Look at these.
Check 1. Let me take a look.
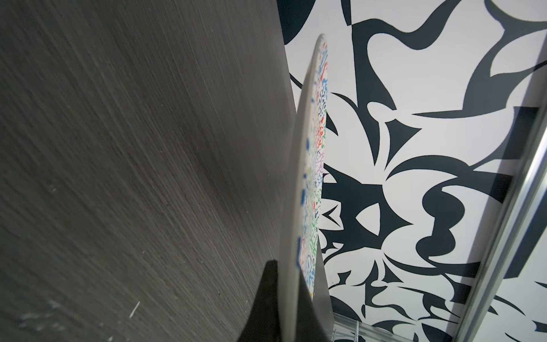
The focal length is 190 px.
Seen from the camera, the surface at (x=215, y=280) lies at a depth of 22.0 centimeters.
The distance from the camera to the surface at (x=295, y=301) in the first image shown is 6.6 centimeters.
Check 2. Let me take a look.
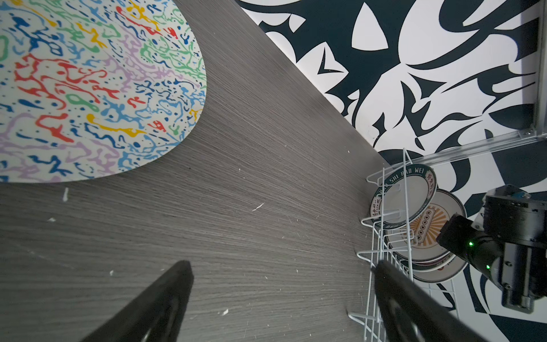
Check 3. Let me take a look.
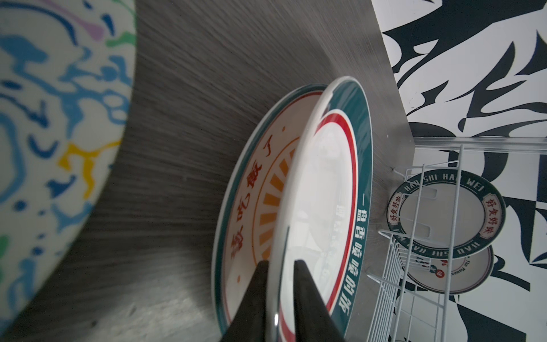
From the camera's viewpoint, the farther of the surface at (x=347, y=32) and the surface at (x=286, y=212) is the surface at (x=347, y=32).
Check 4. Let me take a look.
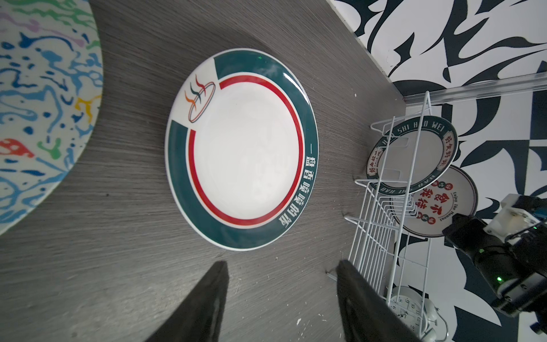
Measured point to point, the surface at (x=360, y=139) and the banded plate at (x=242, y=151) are 33.1 centimeters apart.
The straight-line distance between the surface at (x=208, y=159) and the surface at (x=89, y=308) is 13.5 centimeters.
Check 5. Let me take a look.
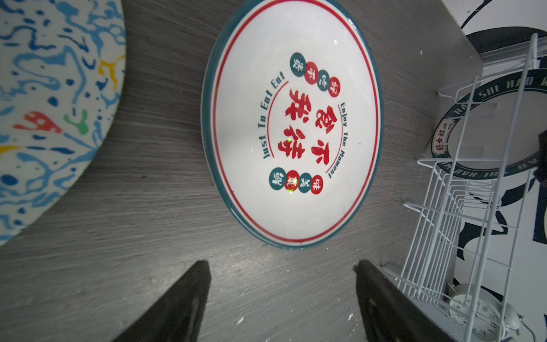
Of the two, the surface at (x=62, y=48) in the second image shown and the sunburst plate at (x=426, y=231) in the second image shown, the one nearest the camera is the surface at (x=62, y=48) in the second image shown.
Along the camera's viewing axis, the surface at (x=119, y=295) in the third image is 7.9 centimeters out.
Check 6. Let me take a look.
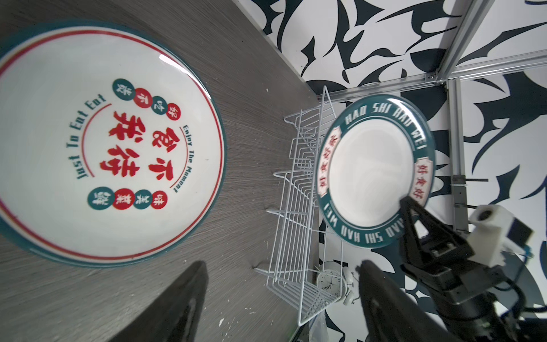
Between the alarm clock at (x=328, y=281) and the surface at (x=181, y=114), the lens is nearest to the surface at (x=181, y=114).
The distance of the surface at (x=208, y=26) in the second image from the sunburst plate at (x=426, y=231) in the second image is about 62.4 centimeters.
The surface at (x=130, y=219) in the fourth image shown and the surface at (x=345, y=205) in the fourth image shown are 37.1 centimeters apart.
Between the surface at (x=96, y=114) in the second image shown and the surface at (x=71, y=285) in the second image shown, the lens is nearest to the surface at (x=71, y=285) in the second image shown.
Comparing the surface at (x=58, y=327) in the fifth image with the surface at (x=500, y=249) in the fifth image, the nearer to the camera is the surface at (x=58, y=327) in the fifth image.
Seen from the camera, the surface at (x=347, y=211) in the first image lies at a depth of 55.4 centimeters.
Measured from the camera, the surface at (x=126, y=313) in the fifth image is 13.1 centimeters away.
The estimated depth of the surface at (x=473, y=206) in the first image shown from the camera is 41.4 centimeters.
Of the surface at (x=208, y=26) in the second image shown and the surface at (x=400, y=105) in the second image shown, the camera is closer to the surface at (x=208, y=26) in the second image shown.
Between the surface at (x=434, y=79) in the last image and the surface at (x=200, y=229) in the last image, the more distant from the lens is the surface at (x=434, y=79) in the last image.
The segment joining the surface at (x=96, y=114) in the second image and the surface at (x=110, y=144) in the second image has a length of 2.8 centimeters.
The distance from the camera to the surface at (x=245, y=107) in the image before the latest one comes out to 14.5 centimeters.
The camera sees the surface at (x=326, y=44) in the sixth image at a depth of 52.3 centimeters.
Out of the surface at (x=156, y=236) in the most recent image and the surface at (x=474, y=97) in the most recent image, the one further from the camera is the surface at (x=474, y=97) in the most recent image.
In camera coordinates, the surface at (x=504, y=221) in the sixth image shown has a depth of 23.6 centimeters.
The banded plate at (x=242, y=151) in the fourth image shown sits 21.3 centimeters from the camera.
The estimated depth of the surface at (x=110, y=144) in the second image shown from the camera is 17.1 centimeters.
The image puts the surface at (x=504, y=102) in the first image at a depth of 31.1 centimeters.
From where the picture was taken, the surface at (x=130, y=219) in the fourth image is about 15.8 centimeters away.
